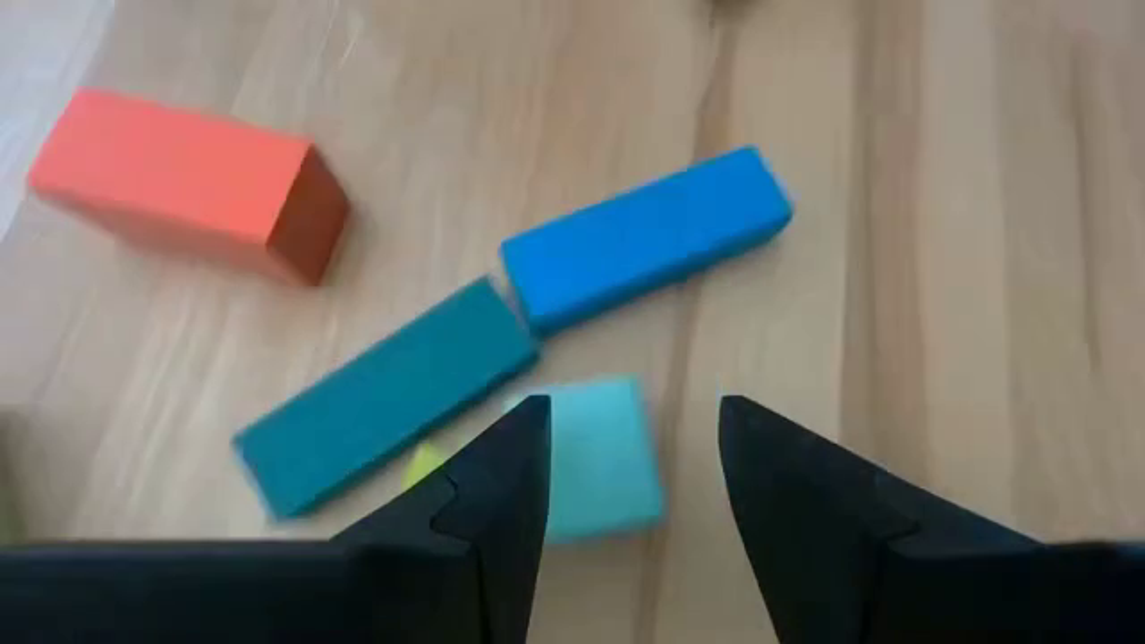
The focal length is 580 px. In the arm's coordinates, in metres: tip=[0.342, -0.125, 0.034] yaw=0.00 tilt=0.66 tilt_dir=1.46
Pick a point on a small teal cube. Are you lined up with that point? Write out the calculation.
Small teal cube: pixel (596, 458)
Where the gripper would land, going straight down: (621, 437)
Gap right in the image ≈ -0.005 m
Gap up in the image ≈ -0.004 m
Image right, in the arm's axes = (cos(yaw), sin(yaw)) = (cos(0.00), sin(0.00)) = (1.000, 0.000)
Image up, in the arm's axes = (-sin(yaw), cos(yaw)) = (0.000, 1.000)
Move = gap right × image right + gap up × image up = -0.005 × (1.000, 0.000) + (-0.004) × (0.000, 1.000) = (-0.005, -0.004) m
New position = tip + move = (0.342, -0.125) + (-0.005, -0.004) = (0.337, -0.129) m
Length of the move = √((-0.005)² + (-0.004)²) = 0.006 m
Lined up (within 0.02 m)? 0.006 < 0.02, so yes
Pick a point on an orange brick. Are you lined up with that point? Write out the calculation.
Orange brick: pixel (188, 161)
Where the gripper would land, going straight down: (621, 437)
Gap right in the image ≈ -0.101 m
Gap up in the image ≈ 0.065 m
Image right, in the arm's axes = (cos(yaw), sin(yaw)) = (cos(0.00), sin(0.00)) = (1.000, 0.000)
Image up, in the arm's axes = (-sin(yaw), cos(yaw)) = (0.000, 1.000)
Move = gap right × image right + gap up × image up = -0.101 × (1.000, 0.000) + 0.065 × (0.000, 1.000) = (-0.101, 0.065) m
New position = tip + move = (0.342, -0.125) + (-0.101, 0.065) = (0.241, -0.060) m
Length of the move = √((-0.101)² + 0.065²) = 0.120 m
Lined up (within 0.02 m)? 0.120 ≥ 0.02, so no
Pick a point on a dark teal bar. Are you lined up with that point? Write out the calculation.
Dark teal bar: pixel (381, 394)
Where the gripper would land, going straight down: (621, 437)
Gap right in the image ≈ -0.055 m
Gap up in the image ≈ 0.012 m
Image right, in the arm's axes = (cos(yaw), sin(yaw)) = (cos(0.00), sin(0.00)) = (1.000, 0.000)
Image up, in the arm's axes = (-sin(yaw), cos(yaw)) = (0.000, 1.000)
Move = gap right × image right + gap up × image up = -0.055 × (1.000, 0.000) + 0.012 × (0.000, 1.000) = (-0.055, 0.012) m
New position = tip + move = (0.342, -0.125) + (-0.055, 0.012) = (0.287, -0.113) m
Length of the move = √((-0.055)² + 0.012²) = 0.056 m
Lined up (within 0.02 m)? 0.056 ≥ 0.02, so no
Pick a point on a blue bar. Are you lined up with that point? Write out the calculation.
Blue bar: pixel (646, 237)
Where the gripper would land, going straight down: (621, 437)
Gap right in the image ≈ 0.010 m
Gap up in the image ≈ 0.054 m
Image right, in the arm's axes = (cos(yaw), sin(yaw)) = (cos(0.00), sin(0.00)) = (1.000, 0.000)
Image up, in the arm's axes = (-sin(yaw), cos(yaw)) = (0.000, 1.000)
Move = gap right × image right + gap up × image up = 0.010 × (1.000, 0.000) + 0.054 × (0.000, 1.000) = (0.010, 0.054) m
New position = tip + move = (0.342, -0.125) + (0.010, 0.054) = (0.352, -0.071) m
Length of the move = √(0.010² + 0.054²) = 0.055 m
Lined up (within 0.02 m)? 0.055 ≥ 0.02, so no
